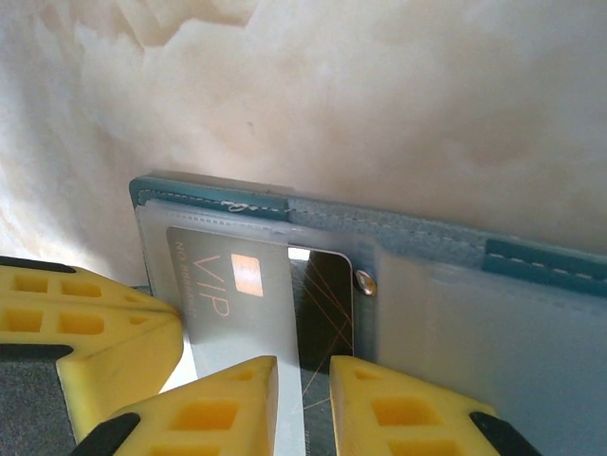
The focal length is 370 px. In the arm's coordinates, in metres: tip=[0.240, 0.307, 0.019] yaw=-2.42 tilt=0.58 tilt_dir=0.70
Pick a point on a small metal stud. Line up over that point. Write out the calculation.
Small metal stud: at (363, 280)
Spot straight below the gripper: (309, 369)
Gap right in the image ≈ 0.012 m
Gap up in the image ≈ 0.028 m
Image right, in the arm's axes = (cos(yaw), sin(yaw)) = (cos(-2.42), sin(-2.42)) = (-0.751, -0.661)
Image up, in the arm's axes = (-sin(yaw), cos(yaw)) = (0.661, -0.751)
Move = gap right × image right + gap up × image up = 0.012 × (-0.751, -0.661) + 0.028 × (0.661, -0.751) = (0.009, -0.029) m
New position = tip + move = (0.240, 0.307) + (0.009, -0.029) = (0.249, 0.278) m
Distance to move = √(0.009² + (-0.029)²) = 0.030 m
Lined up before the move (within 0.02 m)? 0.030 ≥ 0.02, so no
